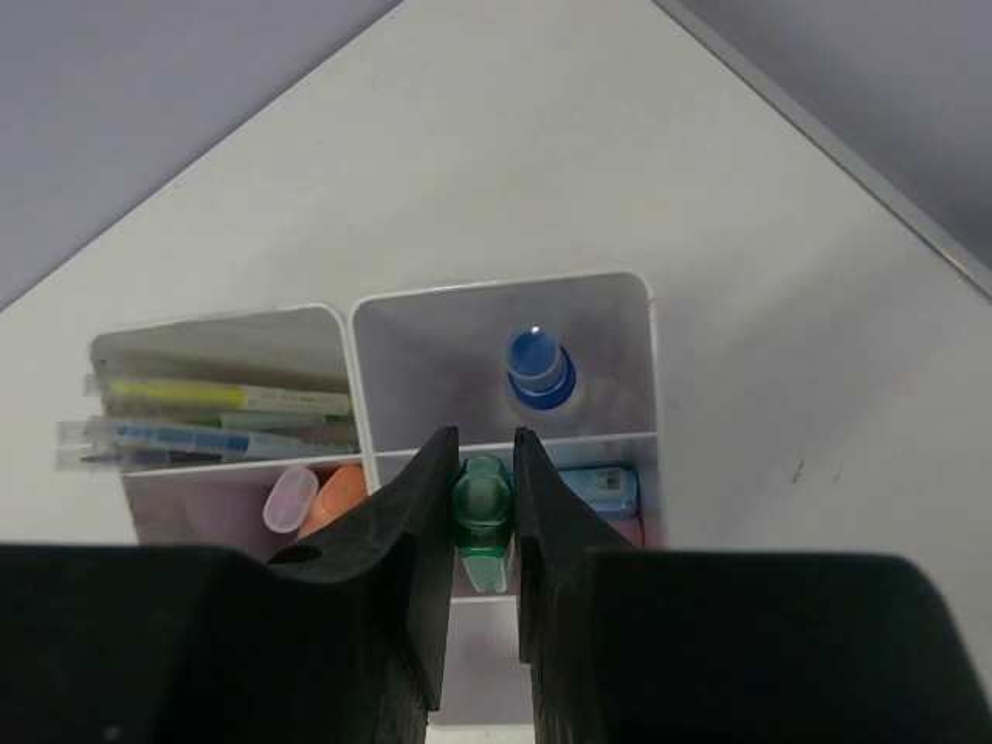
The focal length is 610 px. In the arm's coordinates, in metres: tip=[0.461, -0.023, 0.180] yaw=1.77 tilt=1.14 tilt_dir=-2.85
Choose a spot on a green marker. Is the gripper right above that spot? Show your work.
Green marker: pixel (482, 504)
Going straight down, the gripper lands at: (564, 488)
Error right in the picture: about 0.006 m, ignoring height (the point only appears left of the landing spot because of the viewpoint)
Error up in the picture: about -0.016 m
Picture right, in the arm's axes = (cos(yaw), sin(yaw)) = (cos(1.77), sin(1.77)) = (-0.198, 0.980)
Picture up, in the arm's axes = (-sin(yaw), cos(yaw)) = (-0.980, -0.198)
Move = error right * picture right + error up * picture up = 0.006 * (-0.198, 0.980) + (-0.016) * (-0.980, -0.198) = (0.014, 0.009) m
New position = tip + move = (0.461, -0.023) + (0.014, 0.009) = (0.475, -0.014) m
Length of the move = sqrt(0.014^2 + 0.009^2) = 0.017 m
Lined up (within 0.02 m)? 0.017 < 0.02, so yes
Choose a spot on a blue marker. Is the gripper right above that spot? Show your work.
Blue marker: pixel (540, 369)
Going straight down, the gripper lands at: (564, 488)
Error right in the picture: about 0.008 m, ignoring height (the point only appears left of the landing spot because of the viewpoint)
Error up in the picture: about 0.027 m
Picture right, in the arm's axes = (cos(yaw), sin(yaw)) = (cos(1.77), sin(1.77)) = (-0.198, 0.980)
Picture up, in the arm's axes = (-sin(yaw), cos(yaw)) = (-0.980, -0.198)
Move = error right * picture right + error up * picture up = 0.008 * (-0.198, 0.980) + 0.027 * (-0.980, -0.198) = (-0.028, 0.002) m
New position = tip + move = (0.461, -0.023) + (-0.028, 0.002) = (0.433, -0.021) m
Length of the move = sqrt((-0.028)^2 + 0.002^2) = 0.028 m
Lined up (within 0.02 m)? 0.028 >= 0.02, so no
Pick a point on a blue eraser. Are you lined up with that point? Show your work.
Blue eraser: pixel (599, 492)
Going straight down, the gripper lands at: (564, 488)
Error right in the picture: about 0.019 m
Error up in the picture: about -0.004 m
Picture right, in the arm's axes = (cos(yaw), sin(yaw)) = (cos(1.77), sin(1.77)) = (-0.198, 0.980)
Picture up, in the arm's axes = (-sin(yaw), cos(yaw)) = (-0.980, -0.198)
Move = error right * picture right + error up * picture up = 0.019 * (-0.198, 0.980) + (-0.004) * (-0.980, -0.198) = (0.000, 0.019) m
New position = tip + move = (0.461, -0.023) + (0.000, 0.019) = (0.461, -0.004) m
Length of the move = sqrt(0.000^2 + 0.019^2) = 0.019 m
Lined up (within 0.02 m)? 0.019 < 0.02, so yes
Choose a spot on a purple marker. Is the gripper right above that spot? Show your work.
Purple marker: pixel (290, 499)
Going straight down, the gripper lands at: (564, 488)
Error right in the picture: about -0.083 m
Error up in the picture: about -0.011 m
Picture right, in the arm's axes = (cos(yaw), sin(yaw)) = (cos(1.77), sin(1.77)) = (-0.198, 0.980)
Picture up, in the arm's axes = (-sin(yaw), cos(yaw)) = (-0.980, -0.198)
Move = error right * picture right + error up * picture up = -0.083 * (-0.198, 0.980) + (-0.011) * (-0.980, -0.198) = (0.027, -0.079) m
New position = tip + move = (0.461, -0.023) + (0.027, -0.079) = (0.488, -0.102) m
Length of the move = sqrt(0.027^2 + (-0.079)^2) = 0.083 m
Lined up (within 0.02 m)? 0.083 >= 0.02, so no
